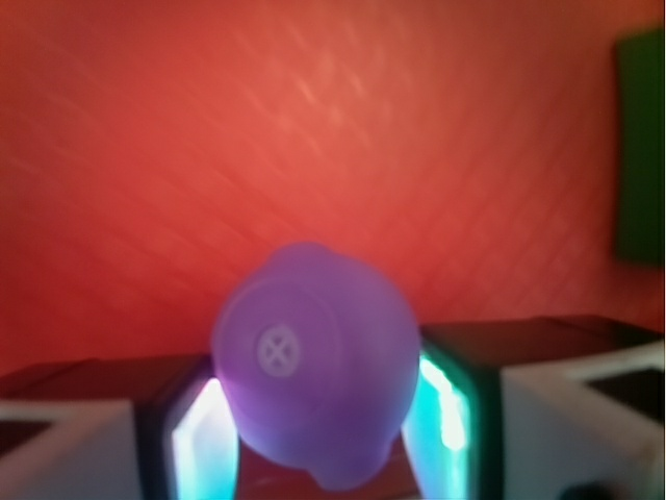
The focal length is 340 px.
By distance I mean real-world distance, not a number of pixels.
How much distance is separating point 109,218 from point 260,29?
0.179 feet

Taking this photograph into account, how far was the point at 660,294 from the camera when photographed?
0.293ft

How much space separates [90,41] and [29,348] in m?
0.074

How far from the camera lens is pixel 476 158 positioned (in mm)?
82

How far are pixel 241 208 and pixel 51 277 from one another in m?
0.048

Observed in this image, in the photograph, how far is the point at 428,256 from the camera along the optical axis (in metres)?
0.084

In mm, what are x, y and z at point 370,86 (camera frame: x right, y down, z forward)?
(13, -39, 78)

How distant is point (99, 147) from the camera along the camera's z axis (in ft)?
0.245

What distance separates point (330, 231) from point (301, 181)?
1.3cm

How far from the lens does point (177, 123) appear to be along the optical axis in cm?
7.6

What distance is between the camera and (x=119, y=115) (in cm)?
7.4

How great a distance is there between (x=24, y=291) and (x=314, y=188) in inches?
2.89

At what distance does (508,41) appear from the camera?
0.260 ft

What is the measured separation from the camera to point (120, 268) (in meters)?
0.078

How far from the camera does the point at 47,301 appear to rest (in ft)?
0.253

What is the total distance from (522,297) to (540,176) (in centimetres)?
3.1

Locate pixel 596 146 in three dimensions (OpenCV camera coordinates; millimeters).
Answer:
(74, -29, 84)

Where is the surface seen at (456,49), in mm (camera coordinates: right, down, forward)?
(33, -49, 78)
